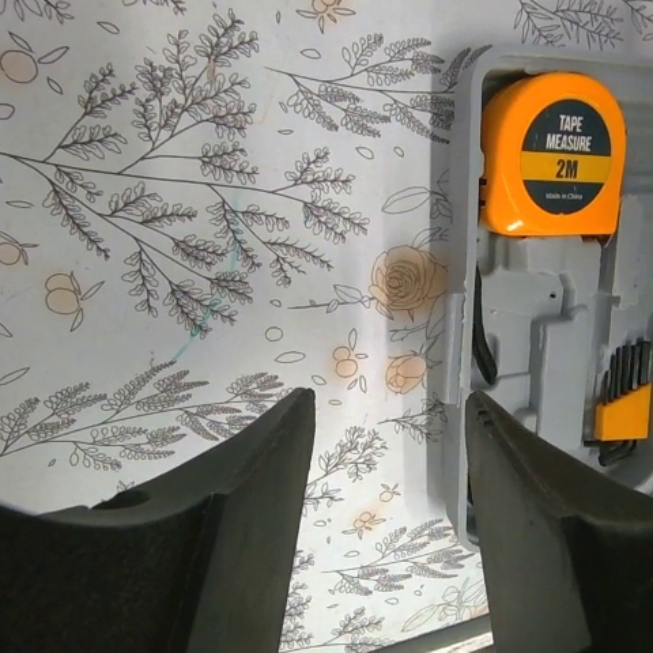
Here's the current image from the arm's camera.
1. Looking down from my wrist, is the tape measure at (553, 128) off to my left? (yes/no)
No.
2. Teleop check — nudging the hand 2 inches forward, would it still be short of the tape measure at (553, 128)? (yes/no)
Yes.
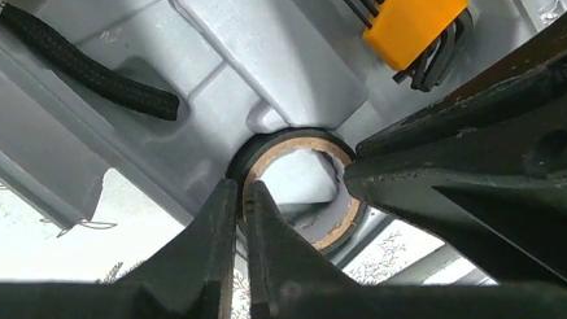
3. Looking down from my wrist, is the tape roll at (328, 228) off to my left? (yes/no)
No.
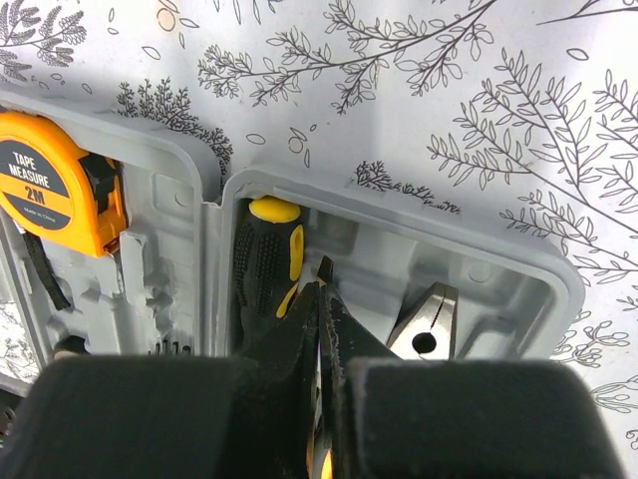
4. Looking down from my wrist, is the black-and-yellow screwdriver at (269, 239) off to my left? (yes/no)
Yes.
